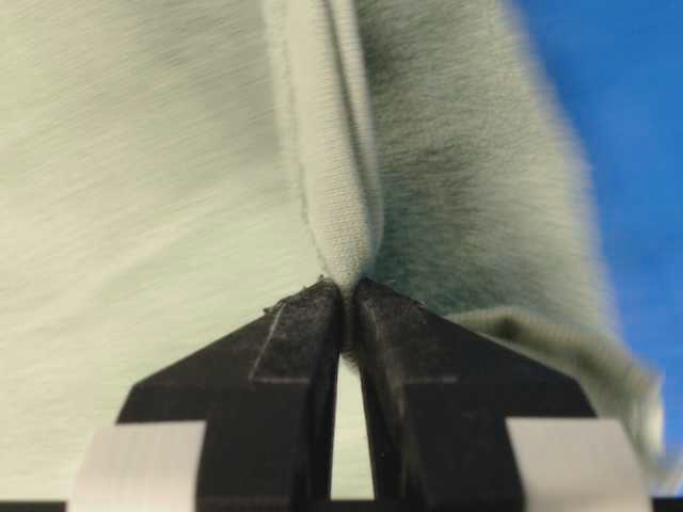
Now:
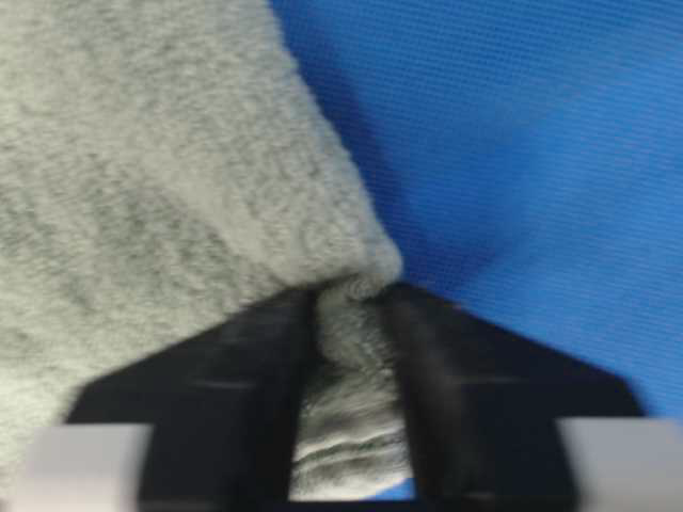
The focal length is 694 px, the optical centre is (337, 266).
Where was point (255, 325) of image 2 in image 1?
on the gripper
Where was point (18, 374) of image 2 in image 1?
out of view
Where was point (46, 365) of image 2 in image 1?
out of view
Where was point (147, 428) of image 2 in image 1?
on the gripper
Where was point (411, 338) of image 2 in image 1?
on the gripper
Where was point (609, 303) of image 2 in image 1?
out of view
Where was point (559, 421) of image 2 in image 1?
on the gripper
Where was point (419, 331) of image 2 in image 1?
on the gripper
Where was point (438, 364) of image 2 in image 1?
on the gripper
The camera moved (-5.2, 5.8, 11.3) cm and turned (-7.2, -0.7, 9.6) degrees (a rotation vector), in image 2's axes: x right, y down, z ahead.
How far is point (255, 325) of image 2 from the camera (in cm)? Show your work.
Same point in image 1: it moves with the camera, so can't triangulate
Depth ≈ 11.4 cm
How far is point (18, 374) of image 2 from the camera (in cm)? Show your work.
Same point in image 1: out of view, so can't triangulate
Depth ≈ 14.7 cm
